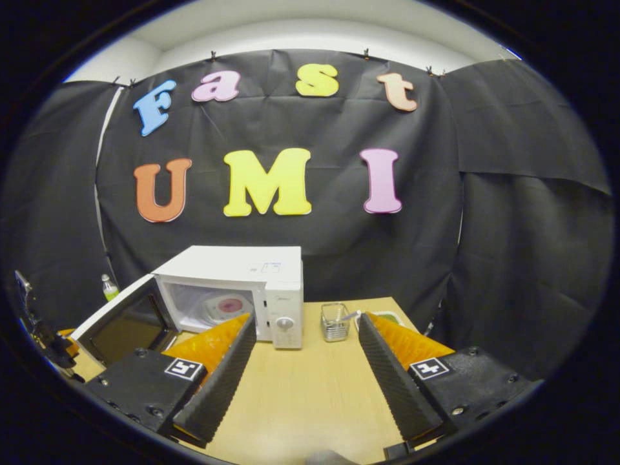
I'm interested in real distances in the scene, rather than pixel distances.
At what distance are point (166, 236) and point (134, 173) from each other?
34.7 centimetres

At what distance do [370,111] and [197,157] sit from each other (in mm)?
779

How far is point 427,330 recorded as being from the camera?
1.064 meters

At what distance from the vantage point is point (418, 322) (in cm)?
99.4

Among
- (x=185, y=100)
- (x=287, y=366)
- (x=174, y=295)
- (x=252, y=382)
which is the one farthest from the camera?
(x=185, y=100)

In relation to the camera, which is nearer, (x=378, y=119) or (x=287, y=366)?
(x=287, y=366)

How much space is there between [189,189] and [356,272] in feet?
2.692

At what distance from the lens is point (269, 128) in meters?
0.756

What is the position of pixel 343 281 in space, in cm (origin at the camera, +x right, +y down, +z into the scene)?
(15.4, 25.1, 89.7)

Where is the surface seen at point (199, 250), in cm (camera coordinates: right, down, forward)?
(-39.0, 7.3, 66.0)

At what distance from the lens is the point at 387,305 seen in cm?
75.9

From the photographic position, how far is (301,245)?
85.6cm

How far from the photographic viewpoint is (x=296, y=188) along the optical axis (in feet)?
2.675

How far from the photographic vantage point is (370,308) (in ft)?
2.425

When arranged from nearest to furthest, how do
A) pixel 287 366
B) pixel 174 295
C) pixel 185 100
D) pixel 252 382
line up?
1. pixel 252 382
2. pixel 287 366
3. pixel 174 295
4. pixel 185 100

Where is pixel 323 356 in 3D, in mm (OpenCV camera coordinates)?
(40, 378, 467)

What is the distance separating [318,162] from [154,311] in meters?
0.822

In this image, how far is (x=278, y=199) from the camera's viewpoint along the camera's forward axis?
2.688 ft

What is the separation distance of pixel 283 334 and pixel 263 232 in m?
0.493

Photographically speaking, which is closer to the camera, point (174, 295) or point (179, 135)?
point (174, 295)

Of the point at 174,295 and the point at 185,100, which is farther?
the point at 185,100

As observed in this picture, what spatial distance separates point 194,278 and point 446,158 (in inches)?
44.89

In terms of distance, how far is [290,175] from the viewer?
0.806m
